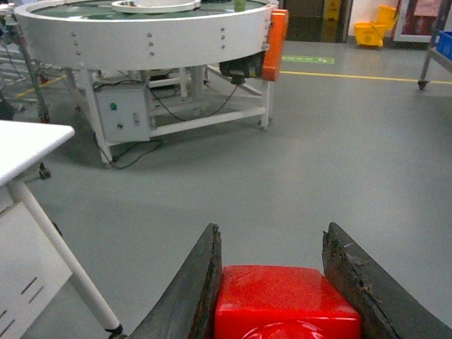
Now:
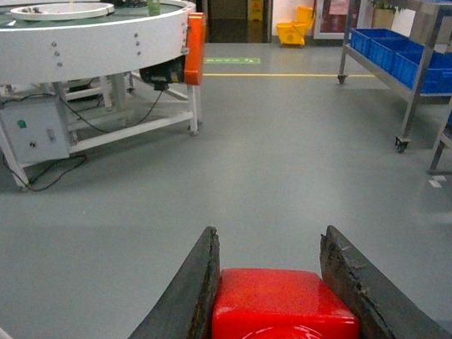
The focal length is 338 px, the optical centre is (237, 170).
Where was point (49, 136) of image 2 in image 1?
[135, 119]
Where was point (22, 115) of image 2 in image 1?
[114, 98]
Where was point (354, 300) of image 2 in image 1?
on the gripper
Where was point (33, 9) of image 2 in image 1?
[129, 3]
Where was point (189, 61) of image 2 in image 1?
[268, 57]
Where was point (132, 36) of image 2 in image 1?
[219, 30]
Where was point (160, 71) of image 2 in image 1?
[239, 66]
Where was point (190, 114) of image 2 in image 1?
[263, 109]
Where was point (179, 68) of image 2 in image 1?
[257, 63]
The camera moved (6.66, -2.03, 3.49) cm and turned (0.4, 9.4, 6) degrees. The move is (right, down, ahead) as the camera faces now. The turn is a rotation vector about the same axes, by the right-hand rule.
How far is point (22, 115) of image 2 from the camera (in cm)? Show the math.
Same point in image 1: (114, 98)
Lens distortion: small
With the camera's turn undone = (114, 98) rotated by (-0.4, -9.4, -6) degrees = (39, 112)
Shift in x = 39 - 22 = 17 px
Pixels from centre = 39 - 237 = -198 px
Depth = (focal length * move right - pixels from centre * move ahead) / shift = (338 * 6.66 - (-198) * 3.49) / 17 = (2251.08 - (-691.02)) / 17 = 2942.1 / 17 = 173.1 cm
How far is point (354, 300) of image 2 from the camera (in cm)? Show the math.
Same point in image 1: it moves with the camera, so can't triangulate
Depth by eye: about 7.7 cm
